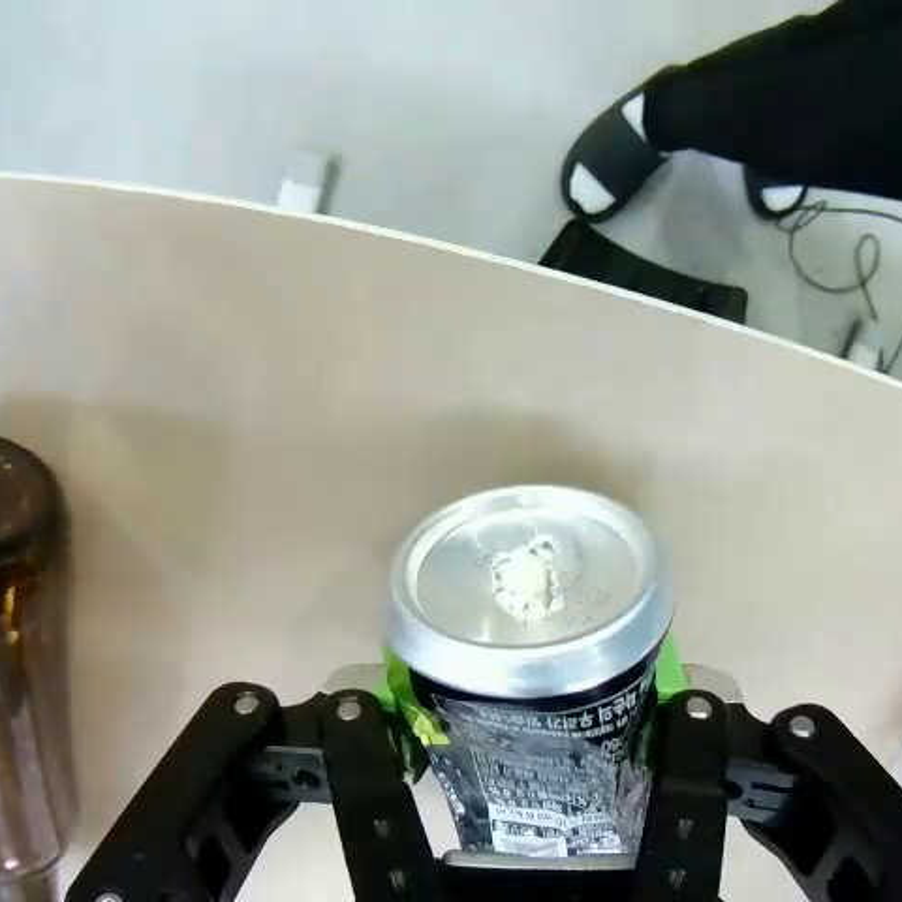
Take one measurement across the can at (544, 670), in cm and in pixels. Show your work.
True size ~ 4.4 cm
Opposite edges: (392, 658), (652, 680)
Size in pixels = sqrt((652 - 392)**2 + (680 - 658)**2) = 261 px
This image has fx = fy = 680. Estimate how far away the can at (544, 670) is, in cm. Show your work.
Depth = focal length * true size / size in pixels = 680 * 4.4 / 261 = 11.5 cm
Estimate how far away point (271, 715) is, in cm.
10.3
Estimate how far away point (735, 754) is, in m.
0.099
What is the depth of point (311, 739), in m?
0.103
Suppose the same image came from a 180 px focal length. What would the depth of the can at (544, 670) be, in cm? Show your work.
Depth = focal length * true size / size in pixels = 180 * 4.4 / 261 = 3.0 cm
